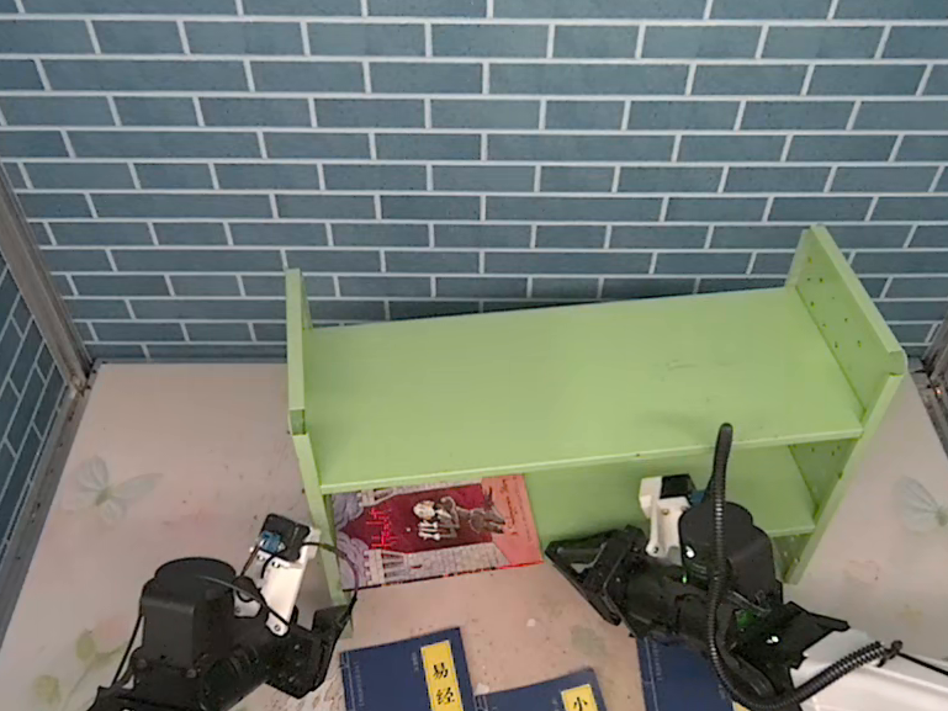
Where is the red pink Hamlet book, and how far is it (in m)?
(406, 532), 0.908 m
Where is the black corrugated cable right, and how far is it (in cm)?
(784, 695), 65.8 cm
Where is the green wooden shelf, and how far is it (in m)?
(577, 398), 0.837 m
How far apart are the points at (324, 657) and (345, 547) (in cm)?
14.7
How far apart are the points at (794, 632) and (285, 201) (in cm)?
76.0
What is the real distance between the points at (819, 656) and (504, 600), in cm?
42.9
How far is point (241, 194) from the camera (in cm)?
108.8
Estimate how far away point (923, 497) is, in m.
1.113
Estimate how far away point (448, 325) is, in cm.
89.5
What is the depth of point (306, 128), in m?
1.014
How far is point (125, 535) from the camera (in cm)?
110.1
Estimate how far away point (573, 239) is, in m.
1.128
